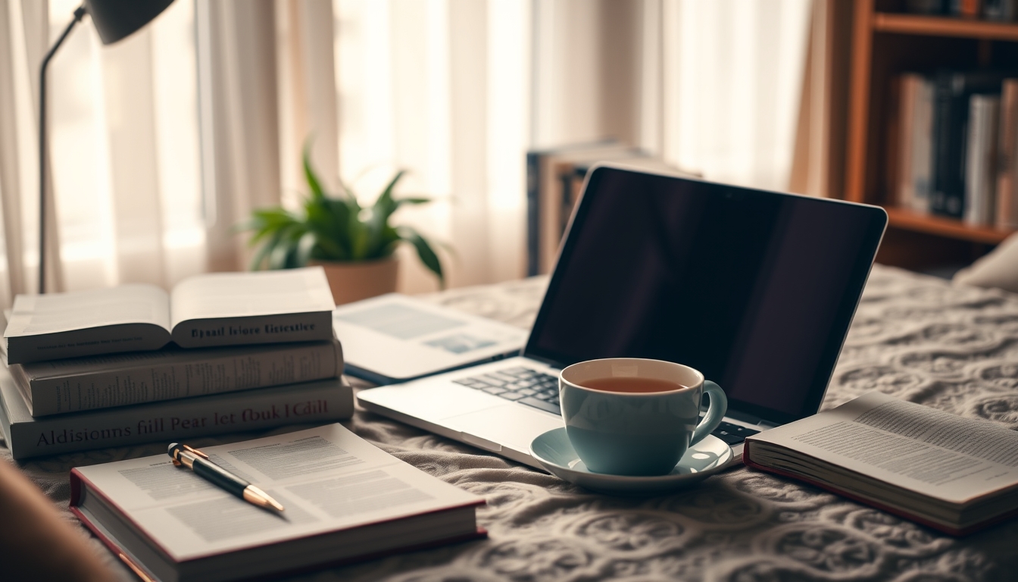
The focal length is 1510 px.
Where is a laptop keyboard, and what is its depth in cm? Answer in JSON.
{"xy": [548, 396], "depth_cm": 112.9}
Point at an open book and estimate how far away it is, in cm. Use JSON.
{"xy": [172, 316], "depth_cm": 110.0}
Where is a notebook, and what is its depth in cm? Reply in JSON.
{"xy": [671, 307], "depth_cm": 116.0}
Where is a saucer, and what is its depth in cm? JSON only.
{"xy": [624, 484], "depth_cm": 95.0}
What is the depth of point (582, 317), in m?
1.217
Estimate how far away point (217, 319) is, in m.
1.066
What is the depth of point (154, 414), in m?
1.054
